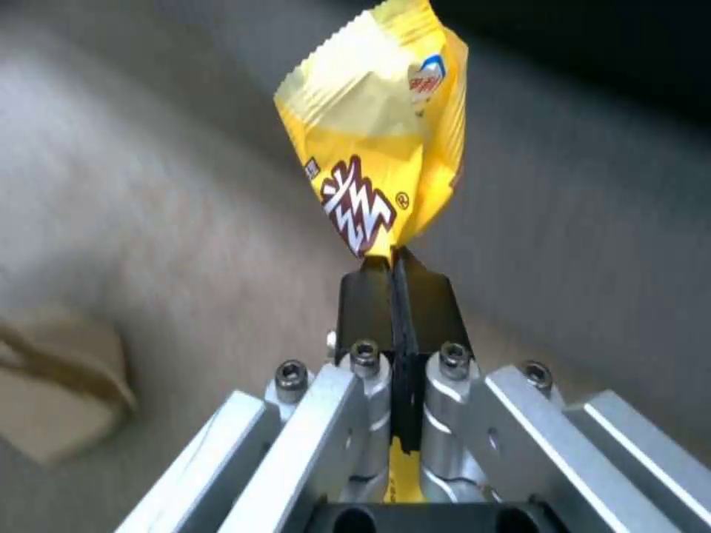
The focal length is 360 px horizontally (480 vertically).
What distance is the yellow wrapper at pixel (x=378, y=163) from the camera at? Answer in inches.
5.5in
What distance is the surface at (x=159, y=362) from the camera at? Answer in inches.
14.7in
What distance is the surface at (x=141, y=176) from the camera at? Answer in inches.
19.4in
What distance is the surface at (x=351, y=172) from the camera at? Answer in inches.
5.6in
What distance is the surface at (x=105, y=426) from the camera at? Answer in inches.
13.4in
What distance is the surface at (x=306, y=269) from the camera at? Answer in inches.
15.8in
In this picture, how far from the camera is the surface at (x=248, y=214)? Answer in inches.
17.3in
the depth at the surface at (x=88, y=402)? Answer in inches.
13.1in
